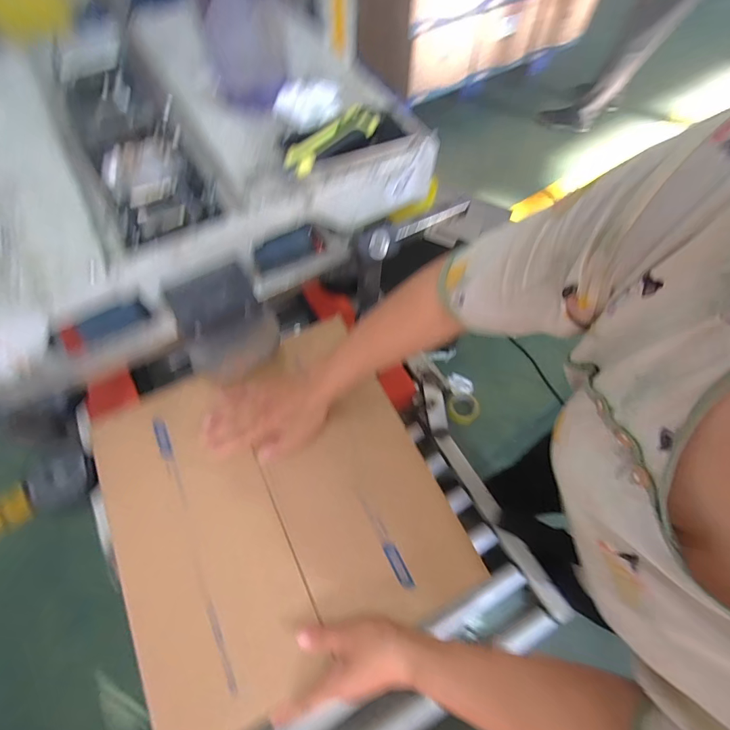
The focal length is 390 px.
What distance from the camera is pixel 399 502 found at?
0.435 m

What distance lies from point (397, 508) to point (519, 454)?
95.9cm

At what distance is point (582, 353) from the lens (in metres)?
0.275

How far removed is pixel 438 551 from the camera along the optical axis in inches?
16.21

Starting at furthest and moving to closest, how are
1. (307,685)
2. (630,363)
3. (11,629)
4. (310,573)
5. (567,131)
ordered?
(567,131)
(11,629)
(310,573)
(307,685)
(630,363)

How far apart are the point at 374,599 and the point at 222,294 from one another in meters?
0.366

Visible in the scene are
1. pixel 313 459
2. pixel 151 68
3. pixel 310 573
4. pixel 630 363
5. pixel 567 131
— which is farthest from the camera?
pixel 567 131

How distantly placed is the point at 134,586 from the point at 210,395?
0.210 meters

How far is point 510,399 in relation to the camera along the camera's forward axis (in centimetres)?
136.3

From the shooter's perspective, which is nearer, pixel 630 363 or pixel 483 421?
pixel 630 363

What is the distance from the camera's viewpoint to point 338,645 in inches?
14.35

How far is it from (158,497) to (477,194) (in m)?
2.617

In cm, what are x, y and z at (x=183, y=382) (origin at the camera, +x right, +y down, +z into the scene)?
(-22.8, 2.2, 48.5)

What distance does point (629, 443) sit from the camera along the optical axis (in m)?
0.223

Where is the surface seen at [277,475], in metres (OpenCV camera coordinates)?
(-0.101, 0.127, 0.444)

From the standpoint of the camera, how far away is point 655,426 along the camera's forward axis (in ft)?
0.682

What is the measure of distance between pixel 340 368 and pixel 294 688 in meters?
0.308

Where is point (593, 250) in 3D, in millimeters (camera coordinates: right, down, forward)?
(126, -63, 213)

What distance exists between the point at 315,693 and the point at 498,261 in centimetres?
41.2

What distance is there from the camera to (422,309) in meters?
0.379

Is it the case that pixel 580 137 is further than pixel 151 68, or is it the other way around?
pixel 580 137

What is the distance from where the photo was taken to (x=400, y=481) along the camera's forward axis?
0.447 m
